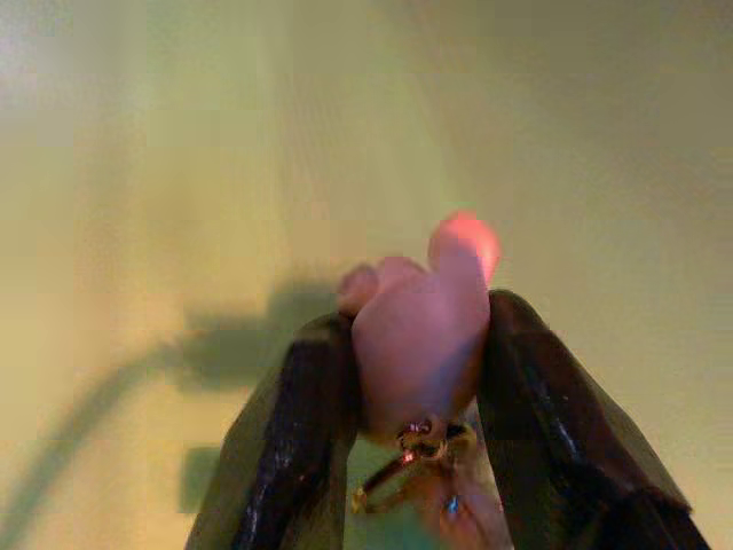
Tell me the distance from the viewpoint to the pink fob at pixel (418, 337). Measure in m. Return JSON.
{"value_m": 0.080}
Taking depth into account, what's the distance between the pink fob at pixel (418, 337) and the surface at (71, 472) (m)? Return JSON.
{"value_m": 0.109}
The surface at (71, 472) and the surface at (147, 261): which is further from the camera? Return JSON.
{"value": "surface at (147, 261)"}
